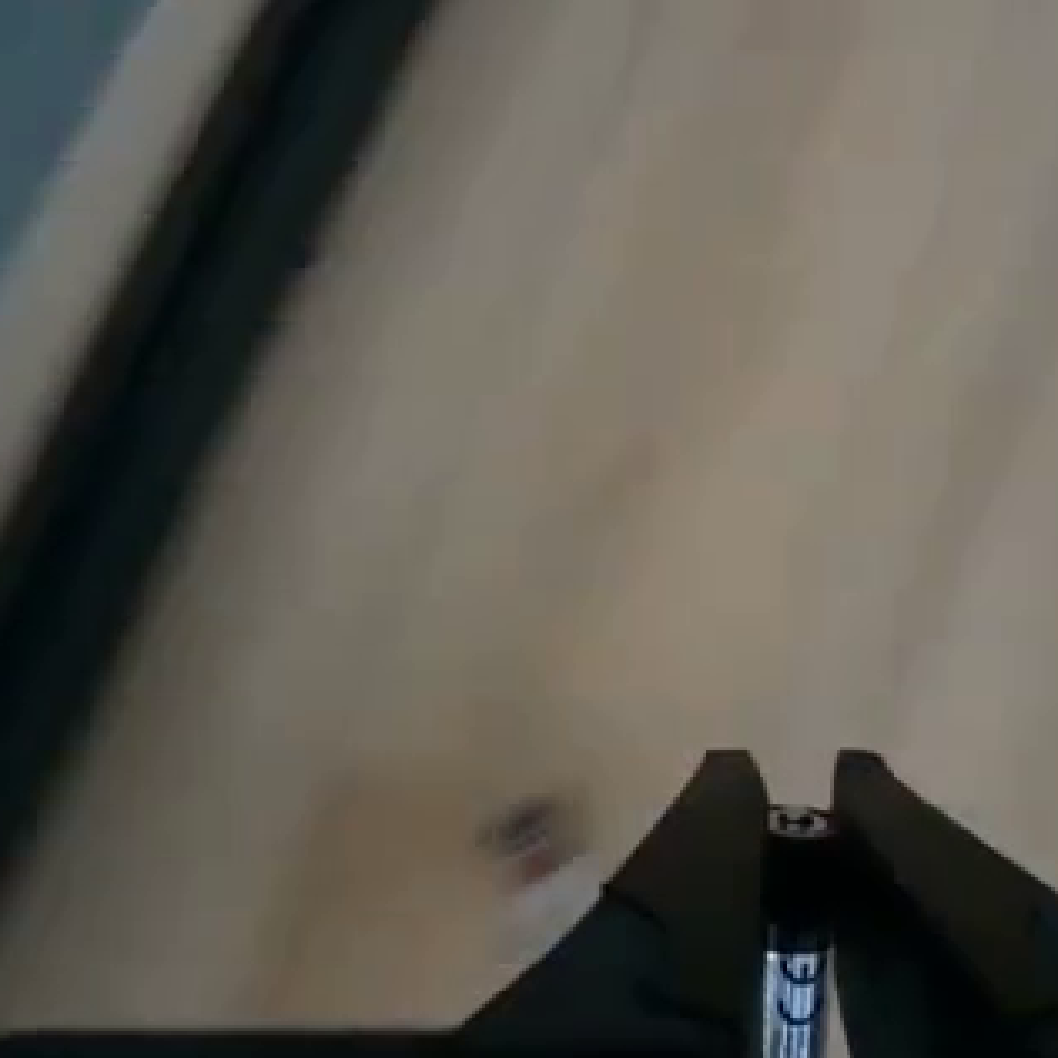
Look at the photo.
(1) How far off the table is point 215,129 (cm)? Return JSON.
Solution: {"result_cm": 1.5}
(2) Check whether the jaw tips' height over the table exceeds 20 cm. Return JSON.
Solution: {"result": false}
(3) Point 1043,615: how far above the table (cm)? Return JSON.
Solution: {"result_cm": 0.0}
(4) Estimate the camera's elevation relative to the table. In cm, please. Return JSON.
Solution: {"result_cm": 19.2}
